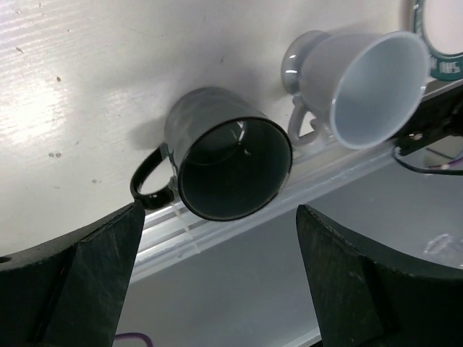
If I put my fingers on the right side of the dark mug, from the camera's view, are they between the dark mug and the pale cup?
Yes.
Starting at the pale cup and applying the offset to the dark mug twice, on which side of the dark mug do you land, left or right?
Left.
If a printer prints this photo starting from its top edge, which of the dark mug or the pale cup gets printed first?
The pale cup.
